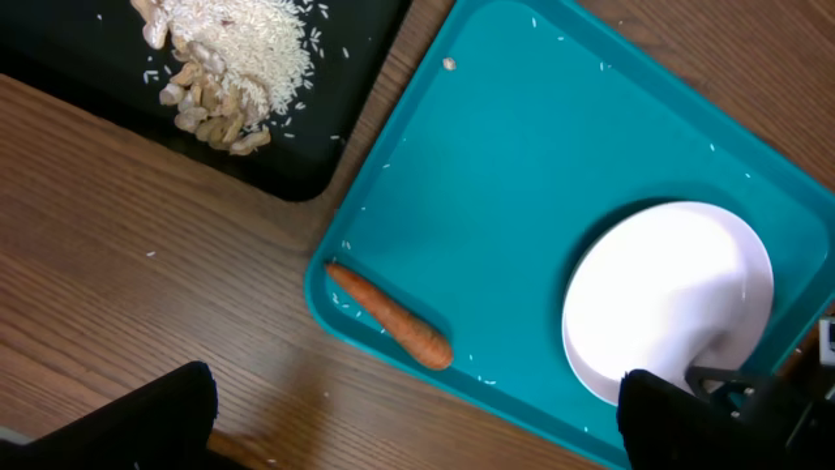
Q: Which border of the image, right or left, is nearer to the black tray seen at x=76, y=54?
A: left
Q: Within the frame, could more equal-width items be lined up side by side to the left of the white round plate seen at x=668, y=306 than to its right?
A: yes
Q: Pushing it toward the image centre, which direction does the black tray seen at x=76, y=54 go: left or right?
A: right
